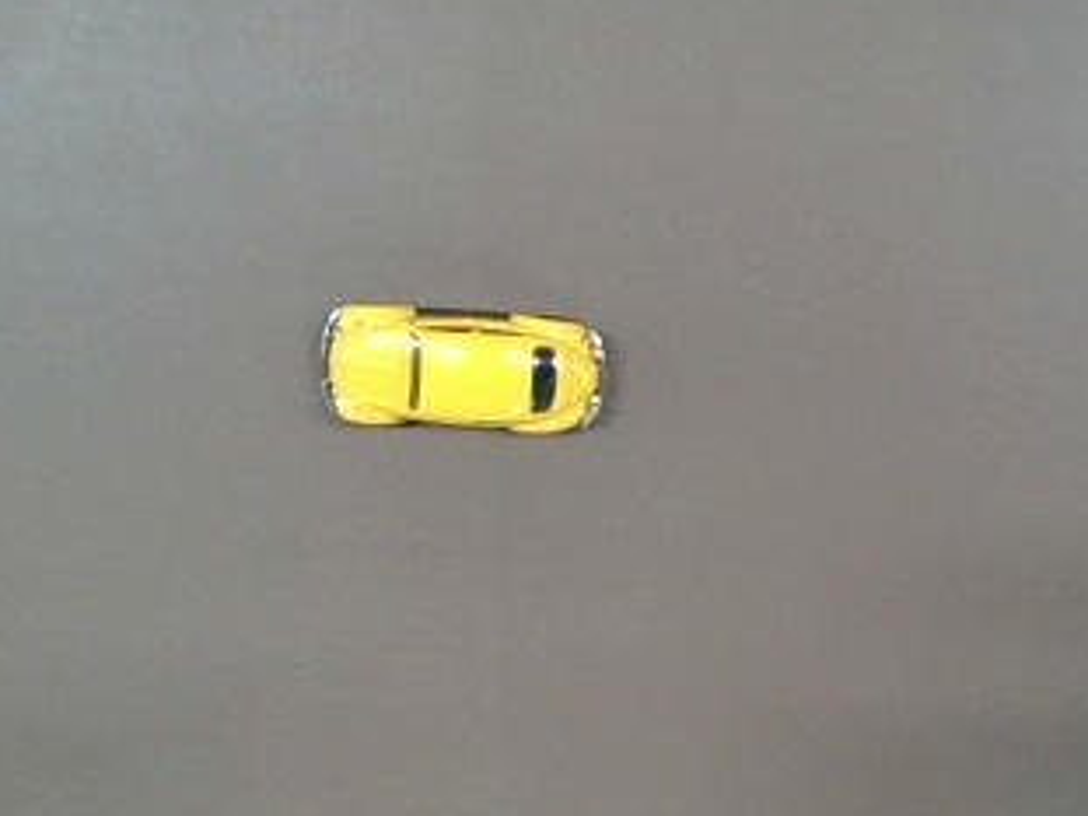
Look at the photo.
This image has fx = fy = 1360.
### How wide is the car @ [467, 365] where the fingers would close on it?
about 4.3 centimeters

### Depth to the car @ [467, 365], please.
about 51.6 centimeters

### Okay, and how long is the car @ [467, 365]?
about 10.8 centimeters

